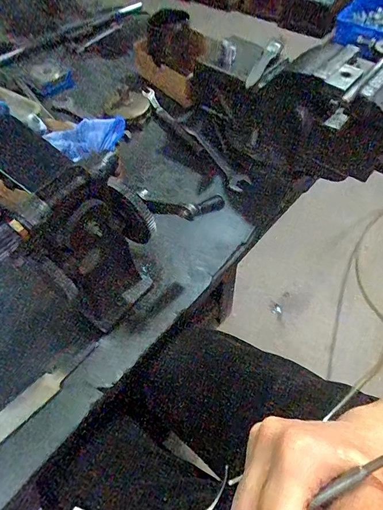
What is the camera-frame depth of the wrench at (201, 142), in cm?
60.0
